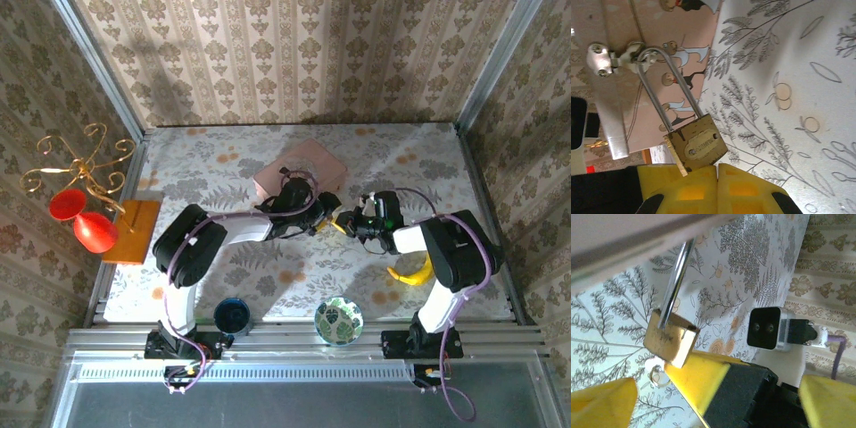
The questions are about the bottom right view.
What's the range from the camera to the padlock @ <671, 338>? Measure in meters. About 0.104 meters
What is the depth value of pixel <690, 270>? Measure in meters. About 0.153 meters
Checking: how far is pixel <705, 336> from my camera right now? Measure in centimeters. About 20.2 centimeters
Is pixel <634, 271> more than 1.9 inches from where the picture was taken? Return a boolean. True
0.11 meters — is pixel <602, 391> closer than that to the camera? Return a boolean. True
